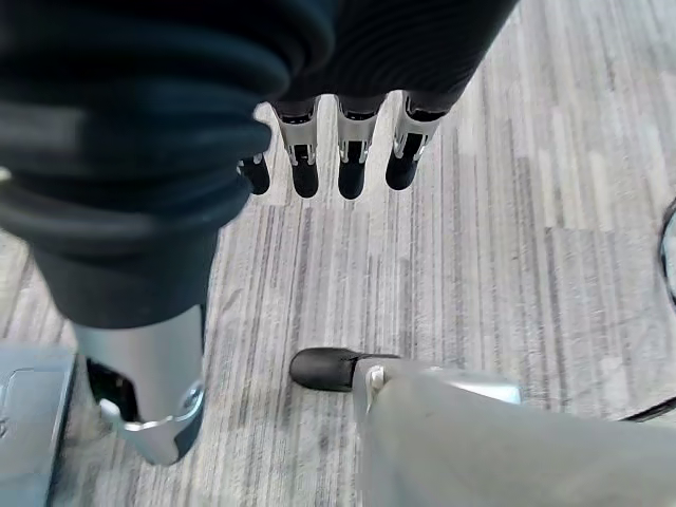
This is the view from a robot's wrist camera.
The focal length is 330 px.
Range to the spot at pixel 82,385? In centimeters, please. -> 49.5 centimeters
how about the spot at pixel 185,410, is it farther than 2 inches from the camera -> yes
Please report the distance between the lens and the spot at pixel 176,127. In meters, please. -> 0.045 meters
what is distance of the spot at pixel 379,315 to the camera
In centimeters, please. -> 55.3 centimeters
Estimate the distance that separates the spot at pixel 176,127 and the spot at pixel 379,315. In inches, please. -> 20.8 inches
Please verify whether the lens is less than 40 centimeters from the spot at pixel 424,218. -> no
